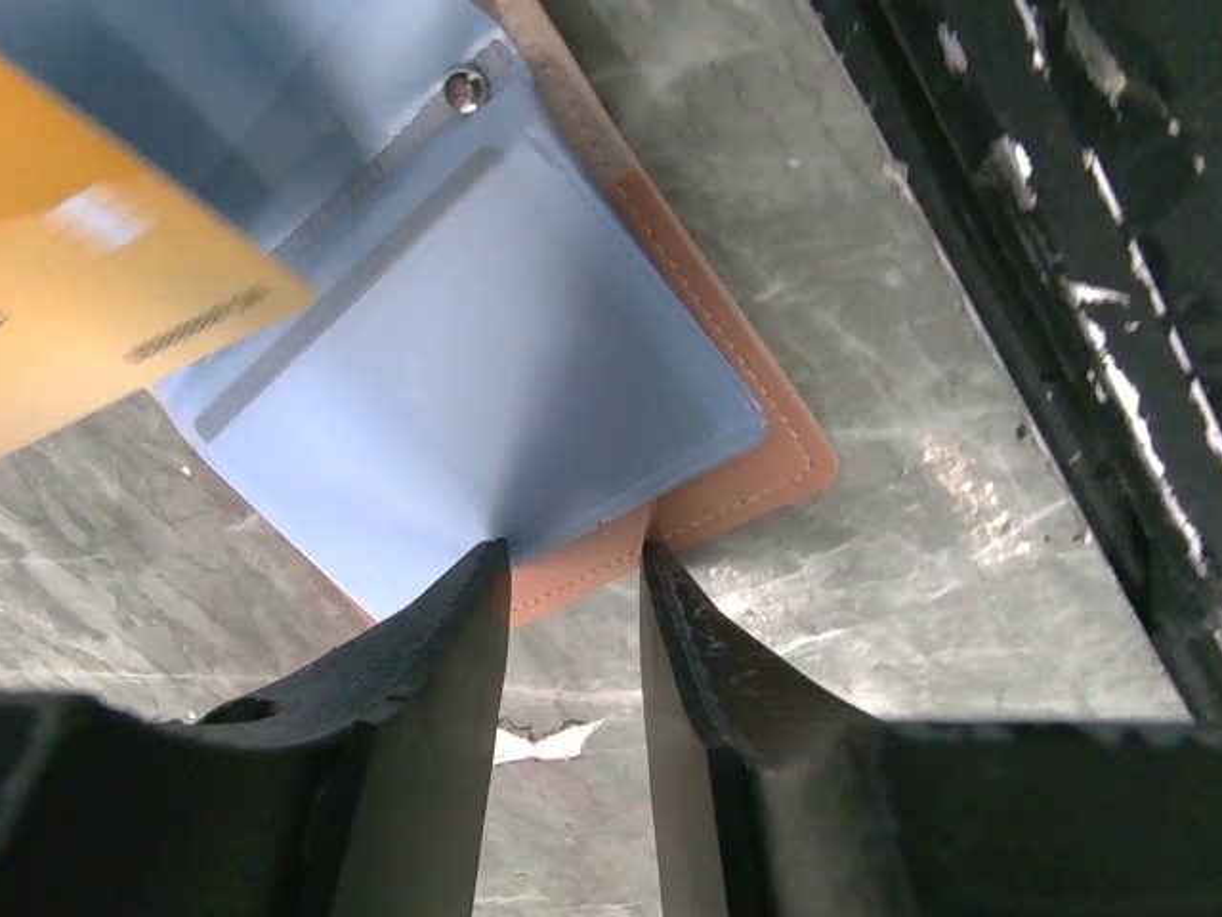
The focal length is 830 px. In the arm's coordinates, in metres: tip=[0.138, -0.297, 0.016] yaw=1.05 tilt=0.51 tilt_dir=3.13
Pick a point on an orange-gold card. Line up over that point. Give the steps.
Orange-gold card: at (96, 281)
Where the gripper would land: (579, 553)
Gap right in the picture ≈ -0.052 m
Gap up in the picture ≈ 0.055 m
Picture right, in the arm's axes = (cos(yaw), sin(yaw)) = (cos(1.05), sin(1.05)) = (0.498, 0.867)
Picture up, in the arm's axes = (-sin(yaw), cos(yaw)) = (-0.867, 0.498)
Move = gap right × picture right + gap up × picture up = -0.052 × (0.498, 0.867) + 0.055 × (-0.867, 0.498) = (-0.074, -0.018) m
Goal = tip + move = (0.138, -0.297) + (-0.074, -0.018) = (0.064, -0.315) m
Distance to move = √((-0.074)² + (-0.018)²) = 0.076 m
Already lined up (within 0.02 m)? 0.076 ≥ 0.02, so no
